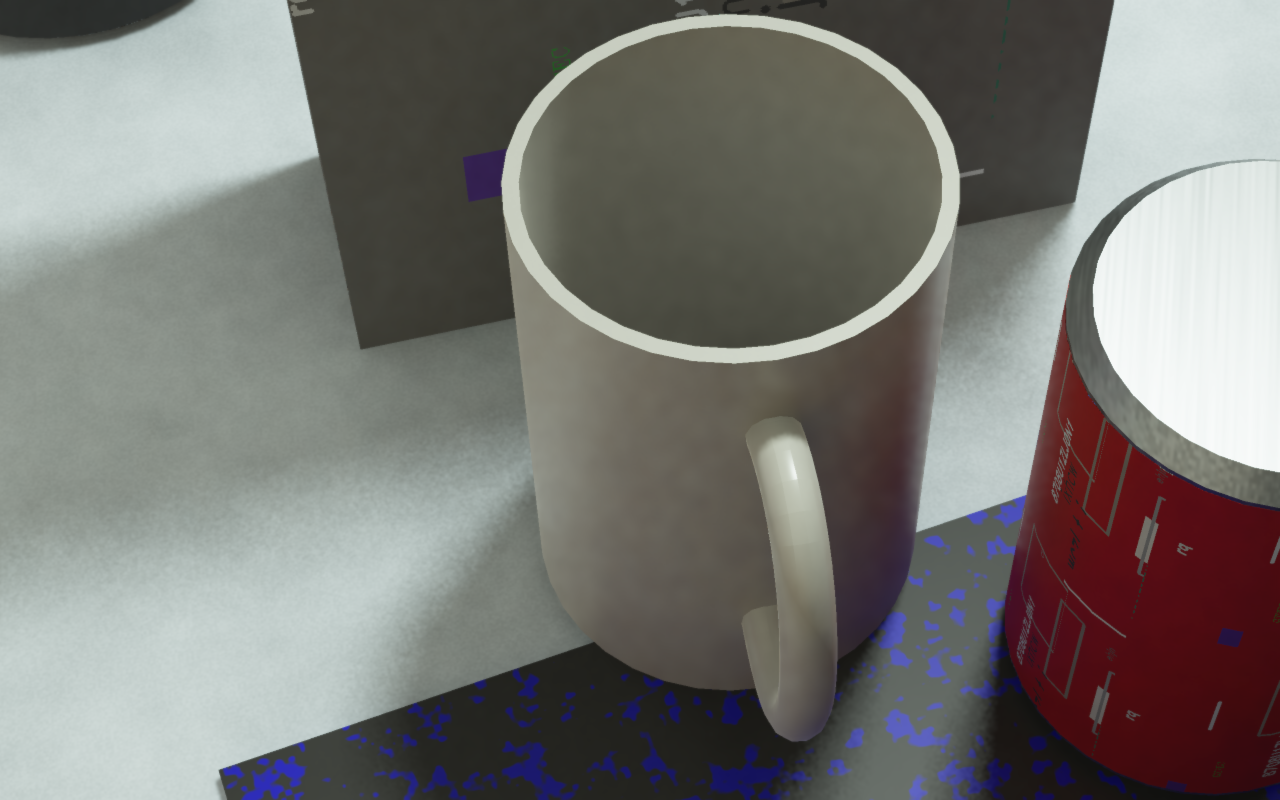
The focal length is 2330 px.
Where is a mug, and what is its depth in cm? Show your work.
Pixel: (733, 248)
Edge pixels: (665, 680), (753, 16)
Span in pixels = √((753 − 665)² + (680 − 16)²) = 670 px
True span ≈ 13.6 cm
Depth = focal length × true span ÷ span in pixels = 2330 × 13.6 ÷ 670 = 47.3 cm
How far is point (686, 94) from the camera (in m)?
0.439
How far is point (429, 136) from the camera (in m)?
0.477
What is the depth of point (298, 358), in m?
0.528
